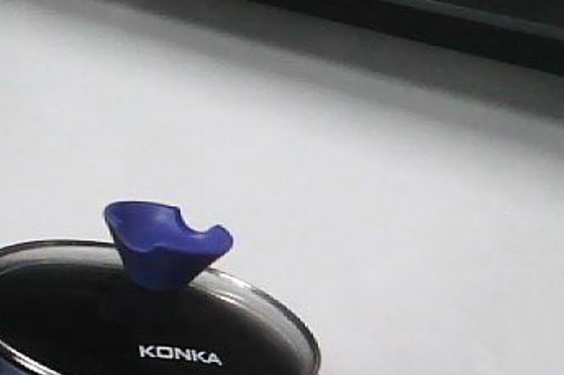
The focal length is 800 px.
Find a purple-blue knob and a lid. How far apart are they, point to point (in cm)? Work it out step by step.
Purple-blue knob: at (164, 253), depth ≈ 35.5 cm
Lid: at (172, 349), depth ≈ 34.3 cm
Offset in the image plane ≈ 4.2 cm
Depth offset = 35.5 - 34.3 = 1.2 cm
Distance = sqrt(offset in the image plane^2 + depth offset^2) = sqrt(4.2^2 + 1.2^2) = 4.4 cm
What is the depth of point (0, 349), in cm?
31.6
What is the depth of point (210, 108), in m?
0.639
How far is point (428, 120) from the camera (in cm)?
55.1
